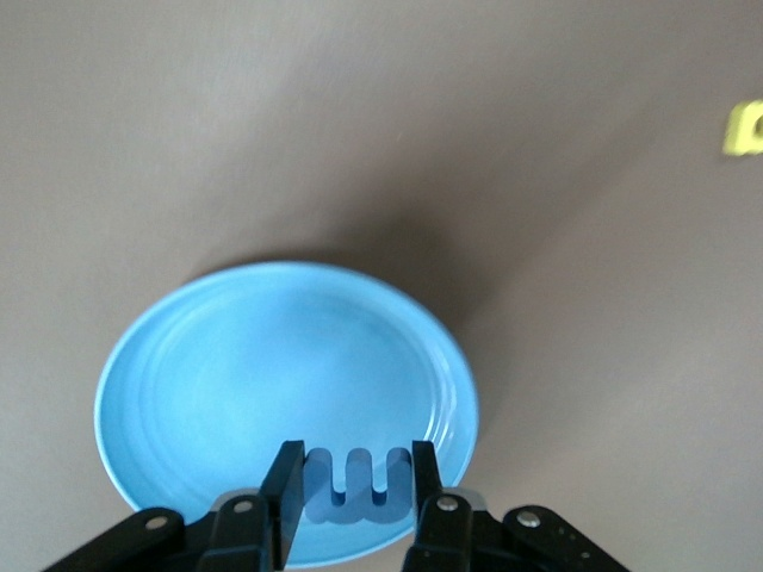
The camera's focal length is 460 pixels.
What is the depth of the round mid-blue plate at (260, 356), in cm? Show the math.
Physical size ≈ 18.3 cm
Edges: (96, 410), (464, 359)
Size in pixels = √((464 - 96)² + (410 - 359)²) = 372 px
Distance = focal length × physical size / size in pixels = 460 × 18.3 / 372 = 22.6 cm
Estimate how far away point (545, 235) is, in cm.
24.4
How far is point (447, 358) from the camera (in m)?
0.240
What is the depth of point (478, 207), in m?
0.234
